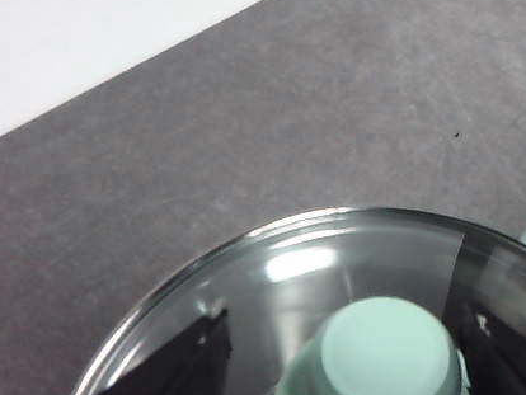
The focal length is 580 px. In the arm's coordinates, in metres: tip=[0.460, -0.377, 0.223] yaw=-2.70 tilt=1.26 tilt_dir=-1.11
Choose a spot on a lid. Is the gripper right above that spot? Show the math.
Lid: at (280, 278)
Where the gripper would land: (349, 323)
Gap right in the image ≈ -0.026 m
Gap up in the image ≈ 0.057 m
Image right, in the arm's axes = (cos(yaw), sin(yaw)) = (cos(-2.70), sin(-2.70)) = (-0.904, -0.427)
Image up, in the arm's axes = (-sin(yaw), cos(yaw)) = (0.427, -0.904)
Move = gap right × image right + gap up × image up = -0.026 × (-0.904, -0.427) + 0.057 × (0.427, -0.904) = (0.048, -0.040) m
New position = tip + move = (0.460, -0.377) + (0.048, -0.040) = (0.508, -0.417) m
Length of the move = √(0.048² + (-0.040)²) = 0.062 m
Lined up (within 0.02 m)? 0.062 ≥ 0.02, so no
